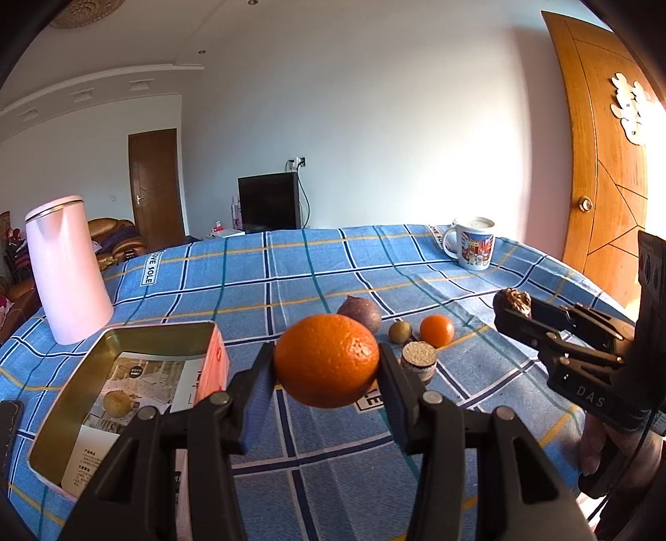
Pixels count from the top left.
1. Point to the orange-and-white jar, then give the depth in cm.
orange-and-white jar not found
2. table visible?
yes
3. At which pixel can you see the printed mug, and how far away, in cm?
(472, 244), 43.8 centimeters
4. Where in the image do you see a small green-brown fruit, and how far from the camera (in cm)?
(401, 332), 26.0 centimeters
